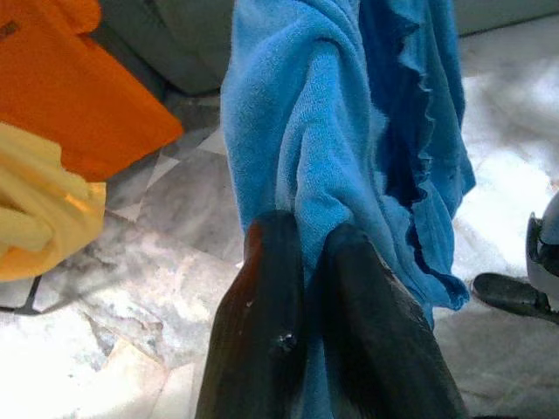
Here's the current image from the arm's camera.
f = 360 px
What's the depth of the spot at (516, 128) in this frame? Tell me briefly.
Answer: The spot at (516, 128) is at a depth of 0.831 m.
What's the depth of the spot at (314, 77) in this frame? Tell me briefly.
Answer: The spot at (314, 77) is at a depth of 0.096 m.
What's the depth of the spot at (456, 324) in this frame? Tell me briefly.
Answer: The spot at (456, 324) is at a depth of 0.685 m.
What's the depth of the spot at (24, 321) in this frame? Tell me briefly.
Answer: The spot at (24, 321) is at a depth of 1.079 m.
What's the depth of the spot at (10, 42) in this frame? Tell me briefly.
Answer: The spot at (10, 42) is at a depth of 0.736 m.
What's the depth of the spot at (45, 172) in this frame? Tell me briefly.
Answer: The spot at (45, 172) is at a depth of 0.704 m.
